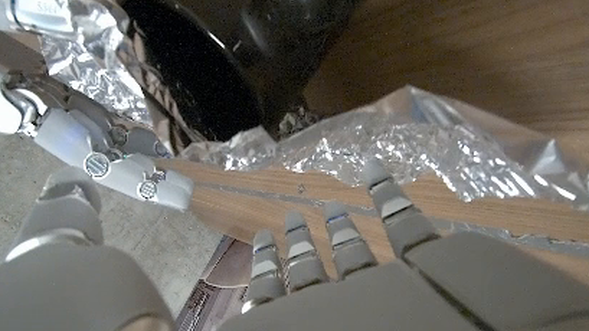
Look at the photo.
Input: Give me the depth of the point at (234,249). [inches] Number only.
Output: 35.7
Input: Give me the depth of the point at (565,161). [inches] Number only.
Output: 4.9
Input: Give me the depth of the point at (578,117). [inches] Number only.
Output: 7.5
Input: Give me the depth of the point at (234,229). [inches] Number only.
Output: 33.2
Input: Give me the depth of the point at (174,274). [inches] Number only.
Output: 35.4
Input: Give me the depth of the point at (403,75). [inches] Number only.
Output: 9.0
